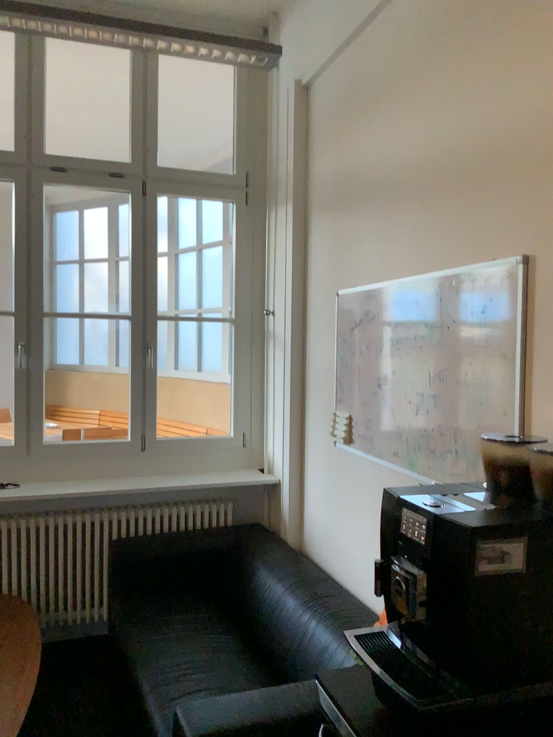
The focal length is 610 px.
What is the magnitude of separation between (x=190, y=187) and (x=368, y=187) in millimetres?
1534

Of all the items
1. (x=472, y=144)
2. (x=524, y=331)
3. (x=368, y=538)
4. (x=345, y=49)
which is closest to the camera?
(x=524, y=331)

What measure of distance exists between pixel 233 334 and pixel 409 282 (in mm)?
1855

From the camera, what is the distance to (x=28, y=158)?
3285mm

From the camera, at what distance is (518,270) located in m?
1.63

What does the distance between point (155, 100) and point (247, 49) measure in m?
1.36

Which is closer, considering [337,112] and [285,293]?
[337,112]

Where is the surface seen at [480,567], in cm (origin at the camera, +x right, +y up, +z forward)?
(39, -39, 115)

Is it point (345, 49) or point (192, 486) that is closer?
point (345, 49)

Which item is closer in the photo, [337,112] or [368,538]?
[368,538]

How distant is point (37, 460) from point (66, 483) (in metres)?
0.22

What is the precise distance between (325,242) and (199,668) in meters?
1.90

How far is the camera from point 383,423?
7.71 ft

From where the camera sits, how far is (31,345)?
11.1ft

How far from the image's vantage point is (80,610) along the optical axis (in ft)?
11.0

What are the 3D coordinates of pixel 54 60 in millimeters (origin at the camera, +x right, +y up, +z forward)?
(-1426, 1940, 3961)

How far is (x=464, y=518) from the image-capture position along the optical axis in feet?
3.82

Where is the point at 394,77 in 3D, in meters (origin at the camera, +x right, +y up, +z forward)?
(0.44, 1.04, 2.26)

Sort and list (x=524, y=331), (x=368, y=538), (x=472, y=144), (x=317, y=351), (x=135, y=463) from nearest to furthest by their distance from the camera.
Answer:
(x=524, y=331), (x=472, y=144), (x=368, y=538), (x=317, y=351), (x=135, y=463)

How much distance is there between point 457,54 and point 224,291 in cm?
223

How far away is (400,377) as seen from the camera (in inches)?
87.1

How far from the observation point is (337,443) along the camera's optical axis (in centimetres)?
280

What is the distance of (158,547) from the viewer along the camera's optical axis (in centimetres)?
322
